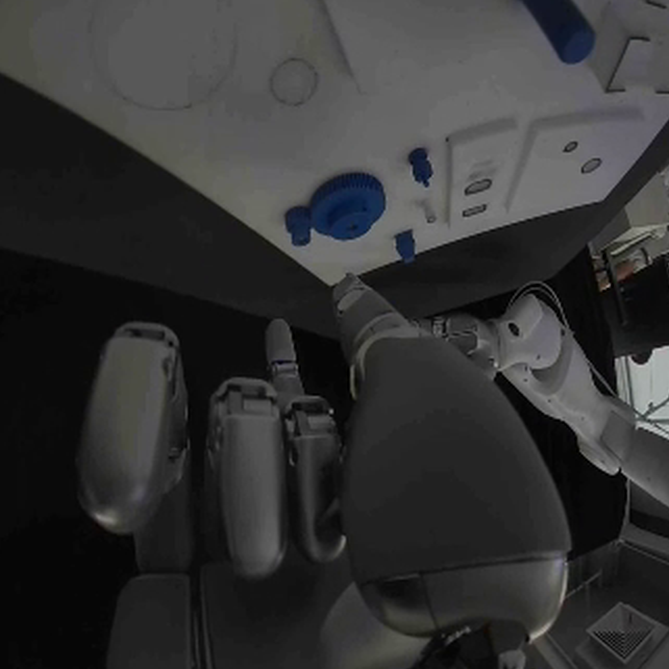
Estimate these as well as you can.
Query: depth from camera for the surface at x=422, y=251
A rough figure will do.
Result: 13 inches or so.
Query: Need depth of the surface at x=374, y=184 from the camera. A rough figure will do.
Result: The camera is 8 inches from the surface at x=374, y=184.
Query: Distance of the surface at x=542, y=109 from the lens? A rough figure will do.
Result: Maybe 5 inches.
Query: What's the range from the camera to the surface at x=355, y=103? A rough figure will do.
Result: Looks like 5 inches.
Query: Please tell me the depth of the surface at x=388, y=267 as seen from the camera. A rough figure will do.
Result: Approximately 14 inches.
